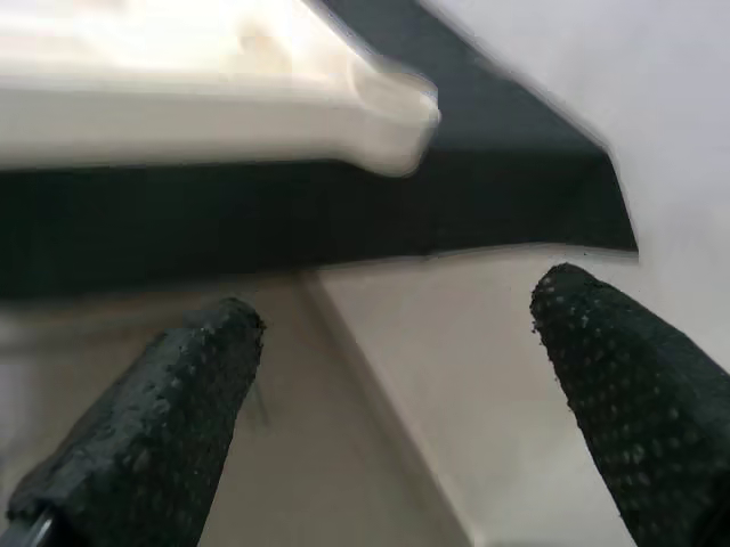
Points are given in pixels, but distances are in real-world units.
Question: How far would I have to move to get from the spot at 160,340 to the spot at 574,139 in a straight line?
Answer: About 47.0 centimeters.

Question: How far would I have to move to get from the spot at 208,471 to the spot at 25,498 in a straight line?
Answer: About 2.6 centimeters.

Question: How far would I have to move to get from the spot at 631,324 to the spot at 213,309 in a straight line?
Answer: About 7.2 centimeters.

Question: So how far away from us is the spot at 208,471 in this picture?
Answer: About 7.2 centimeters.

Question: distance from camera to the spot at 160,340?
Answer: About 7.4 centimeters.

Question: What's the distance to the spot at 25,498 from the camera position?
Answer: About 5.1 centimeters.

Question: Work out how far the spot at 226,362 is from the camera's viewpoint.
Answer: About 8.0 centimeters.

